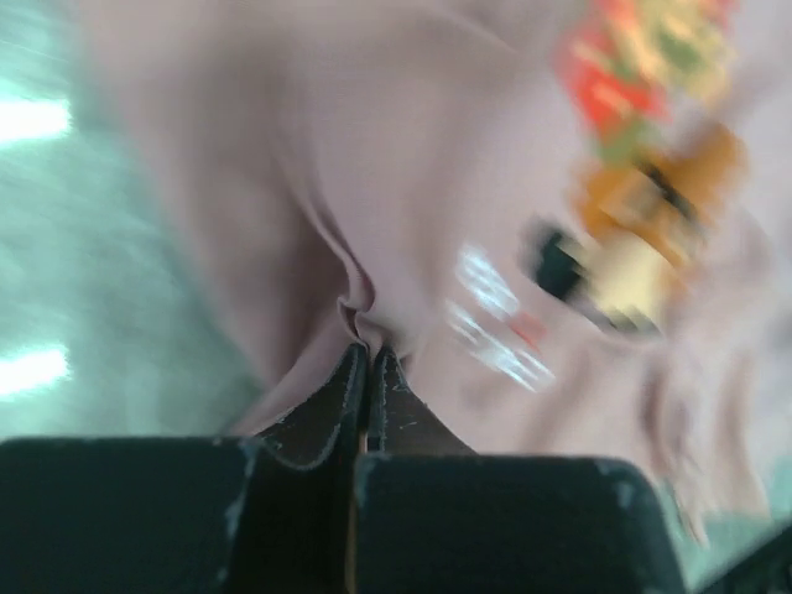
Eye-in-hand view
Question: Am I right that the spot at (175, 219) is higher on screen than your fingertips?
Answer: Yes.

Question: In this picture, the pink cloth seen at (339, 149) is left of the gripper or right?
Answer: That's left.

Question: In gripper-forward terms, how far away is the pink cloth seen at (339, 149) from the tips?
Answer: 0.064 m.

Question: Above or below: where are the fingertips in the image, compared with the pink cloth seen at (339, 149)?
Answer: In the image, the fingertips are below the pink cloth seen at (339, 149).

